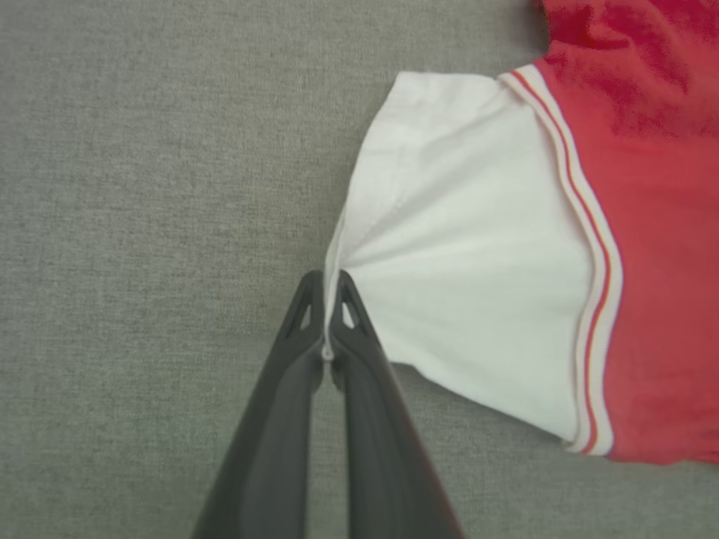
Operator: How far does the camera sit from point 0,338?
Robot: approx. 4.6 inches
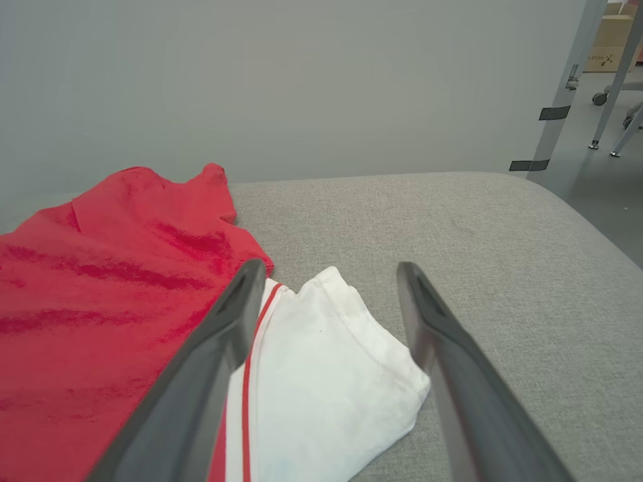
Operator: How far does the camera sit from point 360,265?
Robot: approx. 11.3 inches
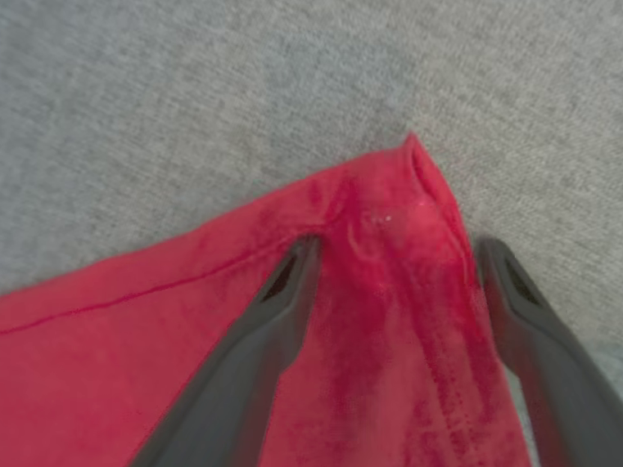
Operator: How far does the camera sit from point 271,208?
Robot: approx. 3.9 inches
